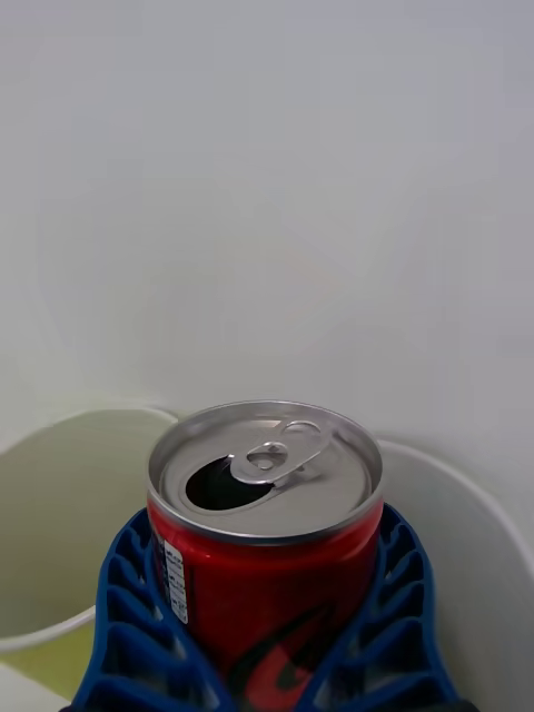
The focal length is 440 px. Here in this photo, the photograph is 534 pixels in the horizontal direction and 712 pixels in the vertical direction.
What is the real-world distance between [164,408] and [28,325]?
13.3 cm

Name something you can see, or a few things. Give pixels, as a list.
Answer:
- can (264, 535)

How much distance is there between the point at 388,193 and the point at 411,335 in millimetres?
83

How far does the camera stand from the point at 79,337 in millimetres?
352

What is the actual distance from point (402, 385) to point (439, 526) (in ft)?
0.322

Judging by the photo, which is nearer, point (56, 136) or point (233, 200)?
point (233, 200)

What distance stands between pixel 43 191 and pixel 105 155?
2.40 inches

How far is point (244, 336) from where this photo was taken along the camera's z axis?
30.1 cm

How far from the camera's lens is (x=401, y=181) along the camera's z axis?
0.231 meters

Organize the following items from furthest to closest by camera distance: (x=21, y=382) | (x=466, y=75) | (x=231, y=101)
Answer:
(x=21, y=382), (x=231, y=101), (x=466, y=75)

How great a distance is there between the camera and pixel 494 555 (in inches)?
9.89

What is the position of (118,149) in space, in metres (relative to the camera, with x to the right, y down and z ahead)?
(-0.092, -0.134, 0.277)

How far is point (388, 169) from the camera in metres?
0.232

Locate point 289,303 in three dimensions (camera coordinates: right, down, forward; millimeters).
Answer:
(17, -36, 279)

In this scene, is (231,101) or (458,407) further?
(458,407)

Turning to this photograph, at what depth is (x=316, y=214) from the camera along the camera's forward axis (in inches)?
9.84

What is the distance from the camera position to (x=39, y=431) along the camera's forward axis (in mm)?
365

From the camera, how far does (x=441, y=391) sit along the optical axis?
0.895 feet
